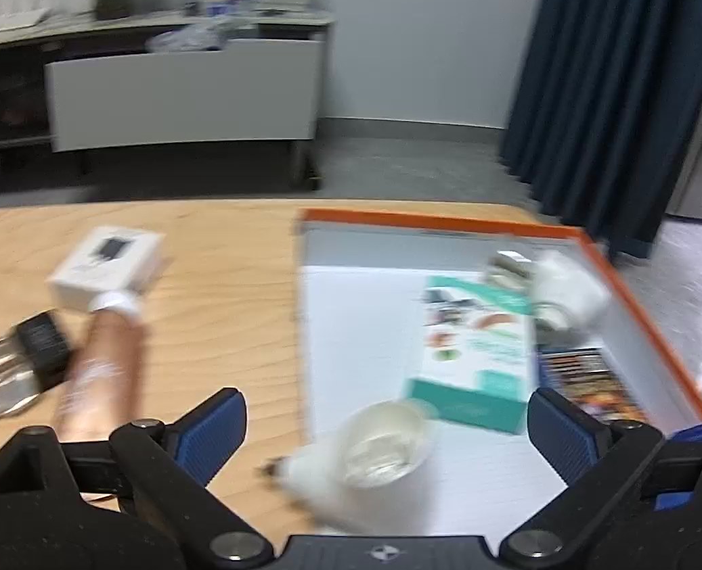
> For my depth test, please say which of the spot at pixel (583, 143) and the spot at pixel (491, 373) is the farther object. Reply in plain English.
The spot at pixel (583, 143) sits farther back.
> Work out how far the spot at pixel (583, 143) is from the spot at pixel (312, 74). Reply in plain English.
Somewhere around 761 millimeters.
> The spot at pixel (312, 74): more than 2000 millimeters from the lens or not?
no
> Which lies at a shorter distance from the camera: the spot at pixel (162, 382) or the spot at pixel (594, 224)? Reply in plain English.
That's the spot at pixel (162, 382).
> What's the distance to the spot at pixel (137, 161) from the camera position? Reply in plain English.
Its depth is about 1349 millimeters.
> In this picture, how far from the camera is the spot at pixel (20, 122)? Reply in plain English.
Approximately 1048 millimeters.
